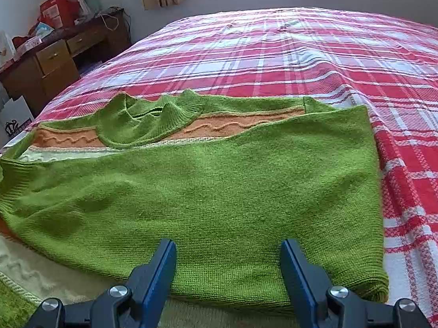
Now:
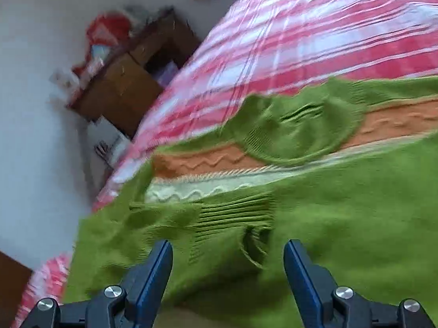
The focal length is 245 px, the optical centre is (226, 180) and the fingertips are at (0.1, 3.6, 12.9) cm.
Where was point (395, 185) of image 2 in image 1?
[183, 166]
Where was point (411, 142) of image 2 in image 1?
[215, 140]
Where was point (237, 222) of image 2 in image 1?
[64, 180]
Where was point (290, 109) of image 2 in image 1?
[144, 110]
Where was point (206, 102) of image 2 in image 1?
[94, 96]
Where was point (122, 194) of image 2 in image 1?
[4, 156]
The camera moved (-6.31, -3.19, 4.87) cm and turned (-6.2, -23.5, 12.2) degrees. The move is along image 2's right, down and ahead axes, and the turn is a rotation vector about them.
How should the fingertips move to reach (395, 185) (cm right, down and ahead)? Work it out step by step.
Match in image 1: (183, 166)
Lens distortion: too large to triangulate
Depth by eye: about 12.0 cm
Right of the camera: about 10.1 cm
Down from the camera: about 0.3 cm
From the fingertips = (right, down, depth) - fingertips = (10.1, 0.3, 12.0) - (0.1, 3.6, 12.9) = (10.0, -3.3, -0.9) cm
Between the fingers? no
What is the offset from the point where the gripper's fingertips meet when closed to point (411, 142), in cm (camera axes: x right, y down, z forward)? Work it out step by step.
Match in image 1: (215, 140)
Lens distortion: too large to triangulate
Depth by eye: about 12.7 cm
Right of the camera: about 12.3 cm
Down from the camera: about -2.6 cm
From the fingertips = (right, down, depth) - fingertips = (12.3, -2.6, 12.7) - (0.1, 3.6, 12.9) = (12.2, -6.2, -0.2) cm
Between the fingers? no
